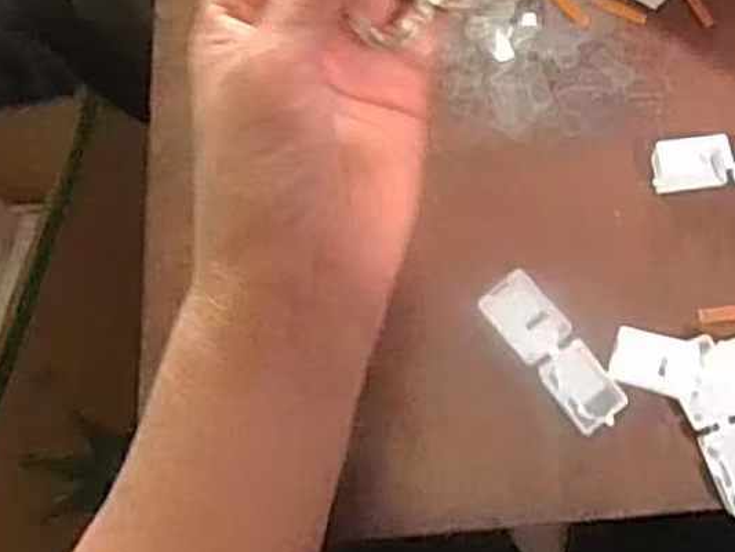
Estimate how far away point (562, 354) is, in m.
0.299
